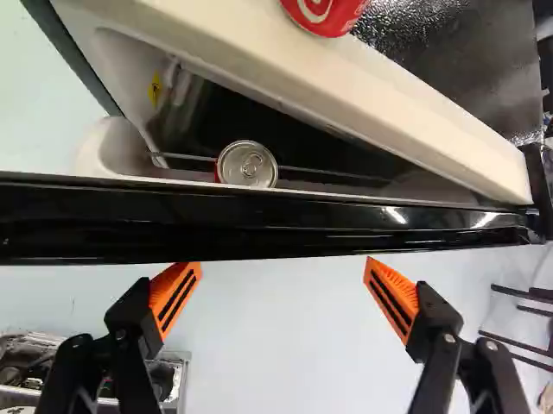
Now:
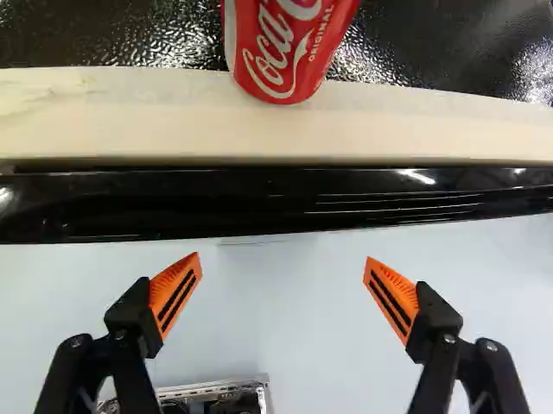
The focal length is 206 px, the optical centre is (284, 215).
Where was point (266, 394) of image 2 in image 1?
[184, 371]
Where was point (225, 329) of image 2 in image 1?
hidden
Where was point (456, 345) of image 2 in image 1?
on the gripper
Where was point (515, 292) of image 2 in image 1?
hidden
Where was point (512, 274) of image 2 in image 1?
hidden
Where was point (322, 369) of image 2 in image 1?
[247, 363]
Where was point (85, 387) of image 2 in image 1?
on the gripper
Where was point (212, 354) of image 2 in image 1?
hidden
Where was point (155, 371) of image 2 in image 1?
[69, 321]
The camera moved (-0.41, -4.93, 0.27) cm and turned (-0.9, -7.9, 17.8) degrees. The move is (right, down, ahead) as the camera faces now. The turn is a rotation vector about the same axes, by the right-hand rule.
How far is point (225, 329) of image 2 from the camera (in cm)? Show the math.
In image 1: hidden, so can't triangulate
Depth by eye ≈ 80.3 cm
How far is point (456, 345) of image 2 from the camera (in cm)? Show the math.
In image 1: it moves with the camera, so can't triangulate
Depth by eye ≈ 9.9 cm
